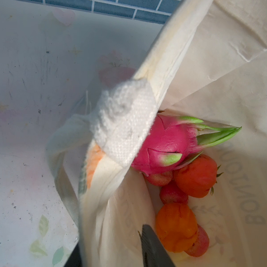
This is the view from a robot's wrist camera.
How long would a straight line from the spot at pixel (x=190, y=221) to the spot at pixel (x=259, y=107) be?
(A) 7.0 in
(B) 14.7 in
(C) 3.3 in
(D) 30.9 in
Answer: (A) 7.0 in
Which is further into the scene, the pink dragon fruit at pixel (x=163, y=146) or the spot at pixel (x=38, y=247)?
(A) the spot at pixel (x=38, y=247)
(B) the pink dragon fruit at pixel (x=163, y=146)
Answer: (A) the spot at pixel (x=38, y=247)
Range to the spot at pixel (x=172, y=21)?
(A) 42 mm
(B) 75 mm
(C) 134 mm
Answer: (B) 75 mm
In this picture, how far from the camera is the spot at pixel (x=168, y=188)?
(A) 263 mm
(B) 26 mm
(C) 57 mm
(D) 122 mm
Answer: (A) 263 mm
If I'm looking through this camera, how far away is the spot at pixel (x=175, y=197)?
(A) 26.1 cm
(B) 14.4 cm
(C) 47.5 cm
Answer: (A) 26.1 cm
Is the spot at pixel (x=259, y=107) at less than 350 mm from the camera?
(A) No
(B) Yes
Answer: (B) Yes
